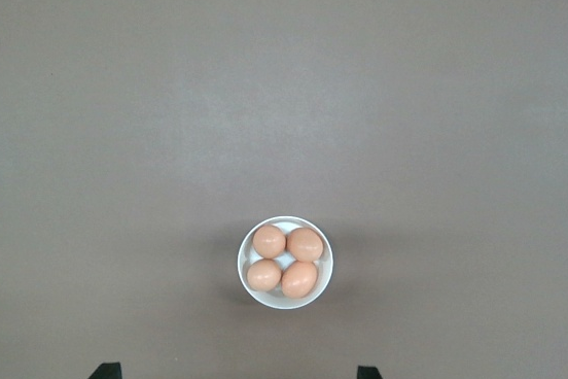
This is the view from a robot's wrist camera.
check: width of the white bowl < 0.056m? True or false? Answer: false
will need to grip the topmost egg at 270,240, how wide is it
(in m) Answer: about 0.040m
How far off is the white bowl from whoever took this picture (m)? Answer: about 0.519m
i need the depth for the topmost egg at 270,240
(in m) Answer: about 0.492m
